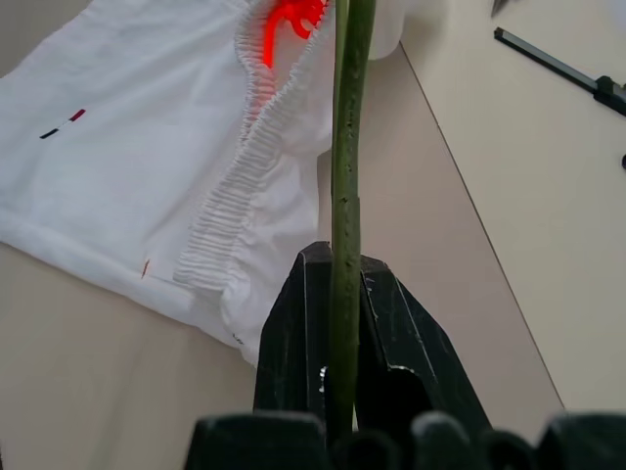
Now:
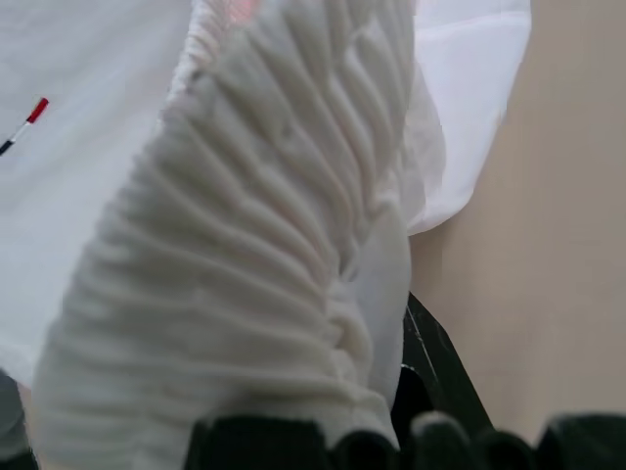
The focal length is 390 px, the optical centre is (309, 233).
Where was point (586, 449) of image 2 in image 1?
on the gripper
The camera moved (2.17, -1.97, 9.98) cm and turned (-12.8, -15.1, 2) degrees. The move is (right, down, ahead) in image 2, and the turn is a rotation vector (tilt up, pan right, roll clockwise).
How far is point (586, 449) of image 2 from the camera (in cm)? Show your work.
In image 1: it moves with the camera, so can't triangulate
Estimated depth ≈ 4.8 cm
